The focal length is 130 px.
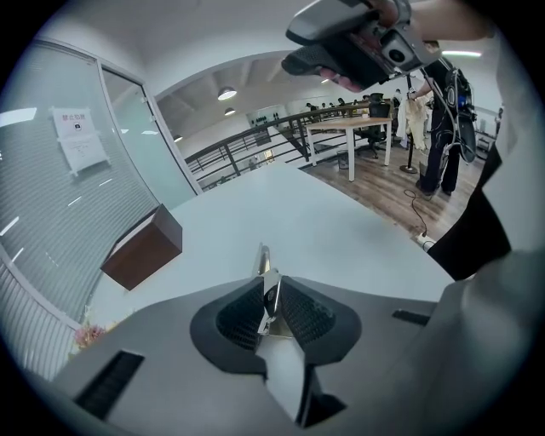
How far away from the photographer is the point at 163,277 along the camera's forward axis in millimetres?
207

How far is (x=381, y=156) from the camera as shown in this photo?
1.85 meters

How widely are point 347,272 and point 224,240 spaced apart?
0.22m

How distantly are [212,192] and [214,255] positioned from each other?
1.193 feet

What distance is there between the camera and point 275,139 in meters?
2.49

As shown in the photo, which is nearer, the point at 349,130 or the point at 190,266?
the point at 190,266

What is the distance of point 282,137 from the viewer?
2465 mm

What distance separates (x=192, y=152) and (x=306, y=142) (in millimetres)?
3331

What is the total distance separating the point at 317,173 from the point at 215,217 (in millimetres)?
2044

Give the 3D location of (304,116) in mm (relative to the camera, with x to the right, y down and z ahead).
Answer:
(624, -1925, 2086)

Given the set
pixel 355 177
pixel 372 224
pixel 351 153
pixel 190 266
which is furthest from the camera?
pixel 355 177

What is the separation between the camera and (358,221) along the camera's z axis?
0.589ft

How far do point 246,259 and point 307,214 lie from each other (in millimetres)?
133

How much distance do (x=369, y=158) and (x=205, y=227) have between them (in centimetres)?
271.6

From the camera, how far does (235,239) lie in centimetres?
23.7

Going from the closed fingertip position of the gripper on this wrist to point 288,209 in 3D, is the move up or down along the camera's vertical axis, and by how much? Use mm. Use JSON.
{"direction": "up", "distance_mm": 65}

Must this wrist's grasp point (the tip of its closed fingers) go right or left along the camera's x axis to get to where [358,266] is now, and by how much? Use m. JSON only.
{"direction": "right", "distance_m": 0.094}

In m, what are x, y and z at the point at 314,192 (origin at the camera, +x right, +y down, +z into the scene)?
(0.096, -0.051, 0.279)

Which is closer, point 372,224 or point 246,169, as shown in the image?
point 372,224

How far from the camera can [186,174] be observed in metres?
1.79

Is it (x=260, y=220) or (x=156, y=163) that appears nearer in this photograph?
(x=260, y=220)

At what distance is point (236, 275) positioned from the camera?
0.17m

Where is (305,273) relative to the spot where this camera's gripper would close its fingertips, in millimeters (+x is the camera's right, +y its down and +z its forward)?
(33, 18, 37)

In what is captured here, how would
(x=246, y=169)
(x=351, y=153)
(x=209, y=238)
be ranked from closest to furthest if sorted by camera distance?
1. (x=209, y=238)
2. (x=351, y=153)
3. (x=246, y=169)

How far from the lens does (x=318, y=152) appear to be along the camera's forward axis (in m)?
2.49

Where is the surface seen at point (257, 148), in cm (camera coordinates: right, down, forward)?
(-30.2, -139.4, 248.6)

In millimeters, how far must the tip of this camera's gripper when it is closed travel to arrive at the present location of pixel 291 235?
98
